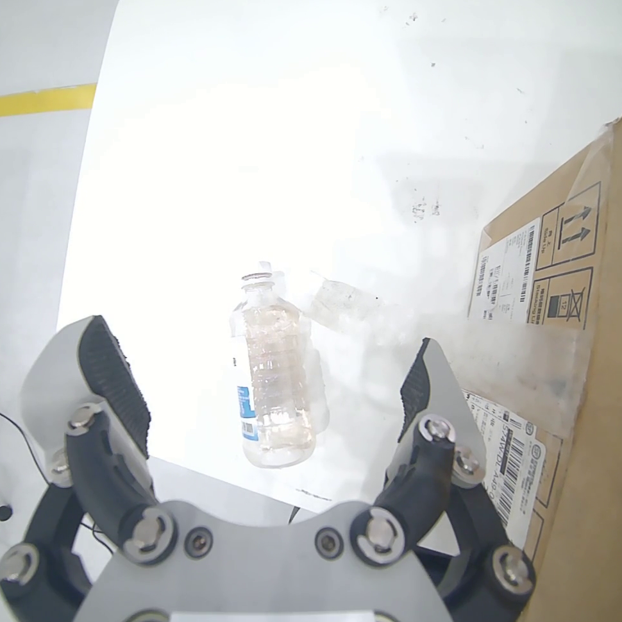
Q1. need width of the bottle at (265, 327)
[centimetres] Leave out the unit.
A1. 6.6

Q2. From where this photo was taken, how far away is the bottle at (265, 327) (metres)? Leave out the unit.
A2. 0.267

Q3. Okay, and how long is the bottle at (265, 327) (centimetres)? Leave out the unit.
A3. 17.7

